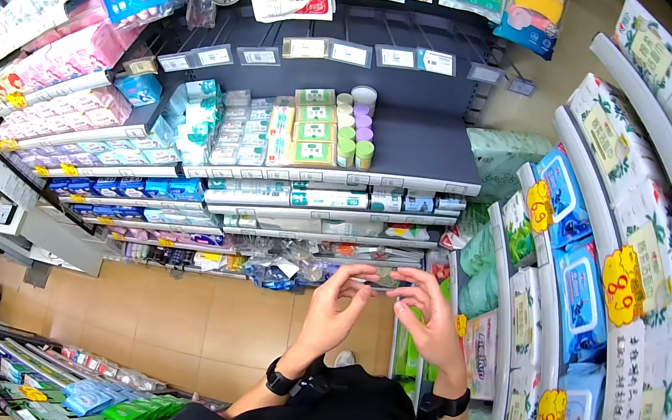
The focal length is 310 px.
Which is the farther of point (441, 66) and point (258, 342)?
point (258, 342)

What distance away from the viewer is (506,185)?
1.007 m

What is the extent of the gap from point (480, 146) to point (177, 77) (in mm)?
960

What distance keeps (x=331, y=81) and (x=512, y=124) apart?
625mm

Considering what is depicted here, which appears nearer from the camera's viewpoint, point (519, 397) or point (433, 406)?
point (433, 406)

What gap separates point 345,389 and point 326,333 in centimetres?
22.2

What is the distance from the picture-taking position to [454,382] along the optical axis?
36.0cm

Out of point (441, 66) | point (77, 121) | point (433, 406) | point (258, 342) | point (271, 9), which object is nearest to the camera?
point (433, 406)

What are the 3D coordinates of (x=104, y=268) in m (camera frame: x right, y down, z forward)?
(-1.597, 0.397, 1.648)

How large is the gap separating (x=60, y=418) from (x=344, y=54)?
1015 mm

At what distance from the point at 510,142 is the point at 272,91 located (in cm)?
79.5

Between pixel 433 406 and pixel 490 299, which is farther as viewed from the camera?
pixel 490 299

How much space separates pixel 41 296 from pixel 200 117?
7.403 ft

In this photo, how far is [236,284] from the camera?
5.720 feet

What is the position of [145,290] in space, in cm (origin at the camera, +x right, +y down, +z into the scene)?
(-118.3, 50.0, 159.2)

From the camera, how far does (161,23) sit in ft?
1.979

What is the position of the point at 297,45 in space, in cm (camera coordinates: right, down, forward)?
(-5.6, -29.7, 49.0)

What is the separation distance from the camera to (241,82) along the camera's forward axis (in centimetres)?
90.2

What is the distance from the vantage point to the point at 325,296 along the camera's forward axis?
40.0 centimetres

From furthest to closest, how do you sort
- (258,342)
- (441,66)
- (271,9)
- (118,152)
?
(258,342) → (118,152) → (441,66) → (271,9)

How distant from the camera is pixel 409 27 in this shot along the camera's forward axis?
635 mm

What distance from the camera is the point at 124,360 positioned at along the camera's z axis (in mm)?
1309

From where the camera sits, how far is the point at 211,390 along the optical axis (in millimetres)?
1342
